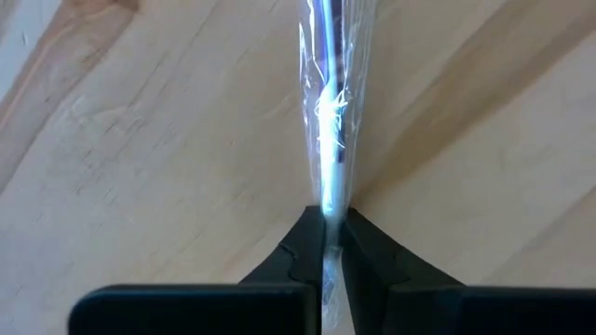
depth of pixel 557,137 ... 0.12 m
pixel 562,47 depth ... 0.10 m
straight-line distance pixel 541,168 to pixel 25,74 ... 0.18 m
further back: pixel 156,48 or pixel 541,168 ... Pixel 541,168
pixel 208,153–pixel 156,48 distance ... 0.03 m
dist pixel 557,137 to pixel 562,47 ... 0.03 m
